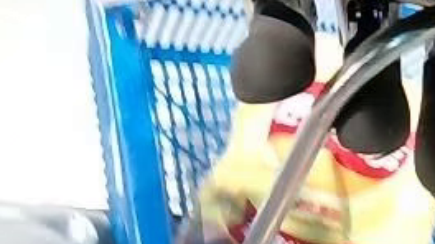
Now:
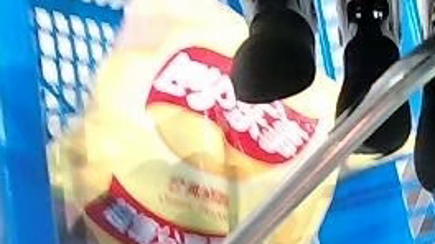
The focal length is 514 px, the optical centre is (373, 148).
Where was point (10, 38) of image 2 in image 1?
moved
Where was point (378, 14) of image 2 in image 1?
on the gripper
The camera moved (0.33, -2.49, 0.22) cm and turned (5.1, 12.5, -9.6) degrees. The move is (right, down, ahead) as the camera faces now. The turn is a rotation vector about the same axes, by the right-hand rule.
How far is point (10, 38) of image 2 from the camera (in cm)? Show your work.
Match in image 1: it moved, so can't triangulate
Depth ≈ 16.3 cm
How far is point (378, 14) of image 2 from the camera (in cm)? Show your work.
Match in image 1: it moves with the camera, so can't triangulate
Depth ≈ 13.0 cm
